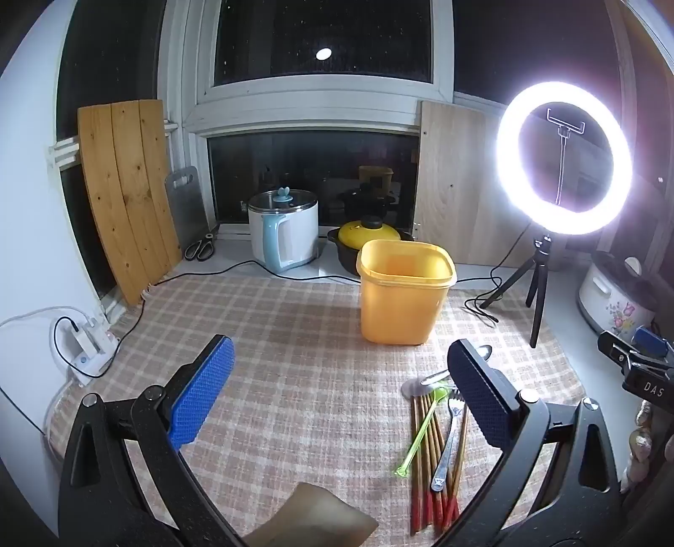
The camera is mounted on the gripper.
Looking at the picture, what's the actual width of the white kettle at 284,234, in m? 0.159
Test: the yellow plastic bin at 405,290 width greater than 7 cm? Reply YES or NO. YES
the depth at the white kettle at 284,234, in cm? 54.6
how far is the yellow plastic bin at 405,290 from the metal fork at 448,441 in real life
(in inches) 8.5
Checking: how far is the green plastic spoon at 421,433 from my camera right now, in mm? 262
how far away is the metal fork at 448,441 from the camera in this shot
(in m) 0.254
